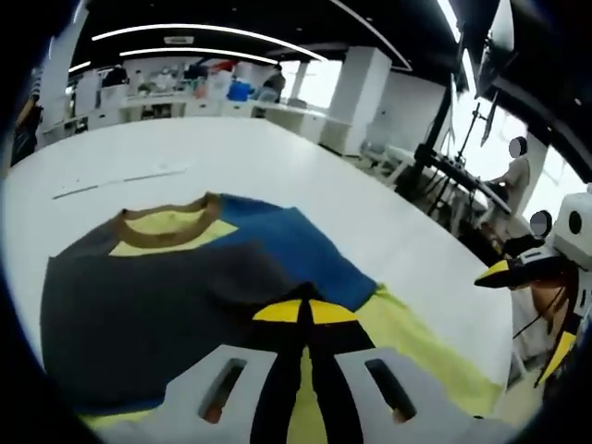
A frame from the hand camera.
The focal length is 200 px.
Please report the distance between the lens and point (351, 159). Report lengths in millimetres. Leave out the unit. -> 3662
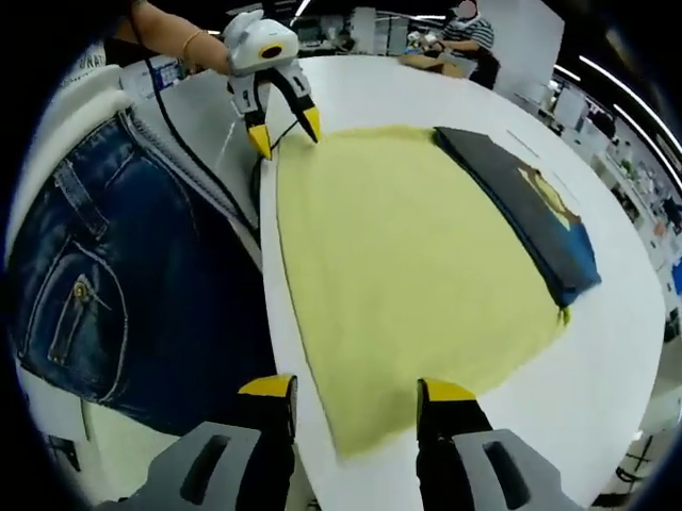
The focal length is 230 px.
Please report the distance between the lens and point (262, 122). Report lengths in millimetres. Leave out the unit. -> 209
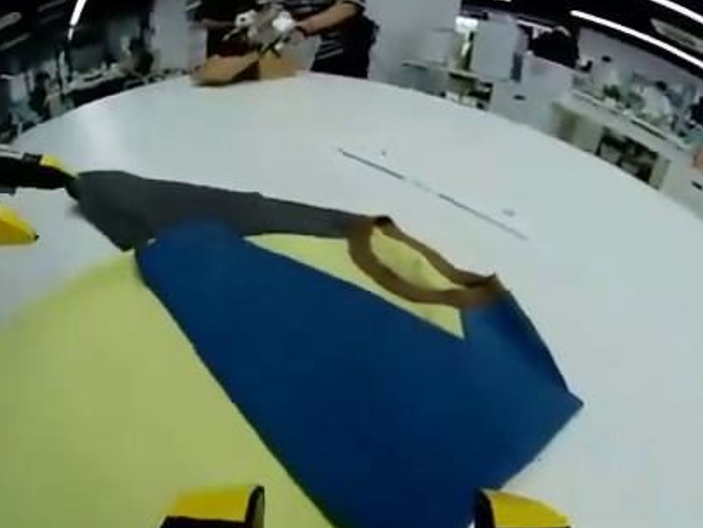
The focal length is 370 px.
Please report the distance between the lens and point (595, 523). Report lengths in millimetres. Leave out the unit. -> 126
